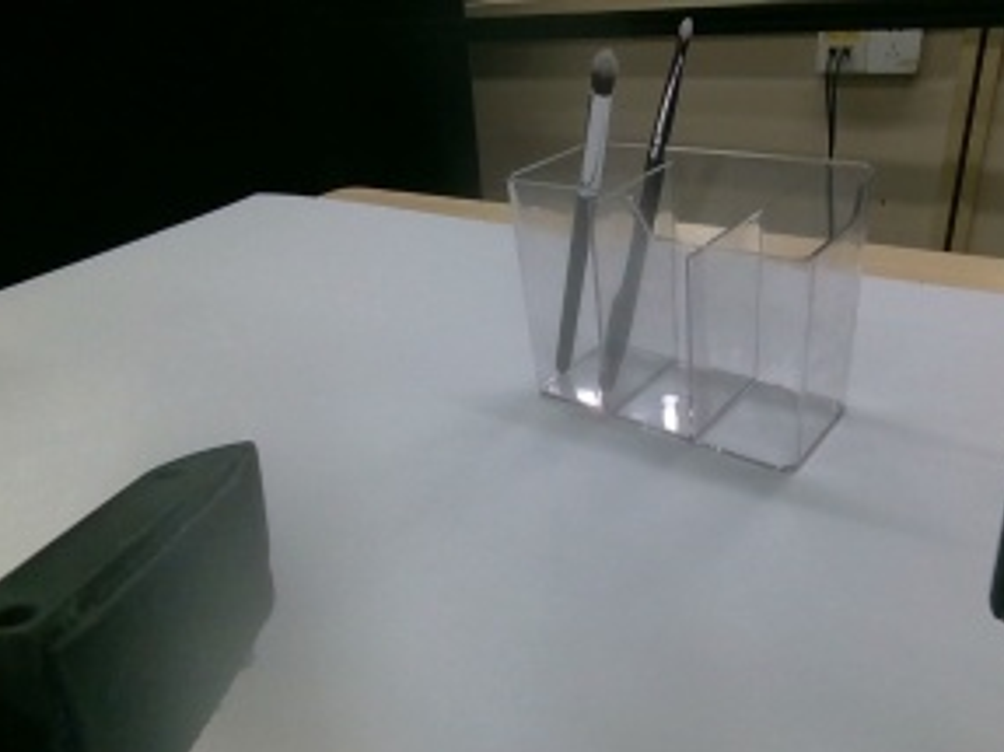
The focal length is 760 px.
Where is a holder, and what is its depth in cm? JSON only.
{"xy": [697, 306], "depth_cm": 27.1}
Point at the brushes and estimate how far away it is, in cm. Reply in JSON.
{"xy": [582, 232], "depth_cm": 28.8}
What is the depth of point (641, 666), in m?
0.219
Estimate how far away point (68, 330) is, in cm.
47.9
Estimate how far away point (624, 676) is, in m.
0.216
